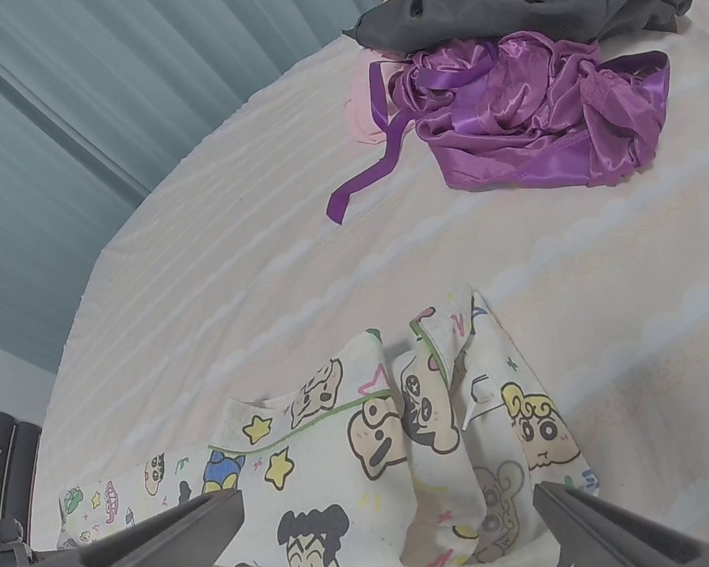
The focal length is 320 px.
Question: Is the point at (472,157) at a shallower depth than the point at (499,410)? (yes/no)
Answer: No.

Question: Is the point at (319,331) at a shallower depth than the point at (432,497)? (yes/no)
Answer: No.

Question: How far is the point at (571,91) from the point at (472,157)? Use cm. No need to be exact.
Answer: Looks like 9cm.

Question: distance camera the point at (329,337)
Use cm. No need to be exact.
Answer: It's roughly 23cm from the lens.

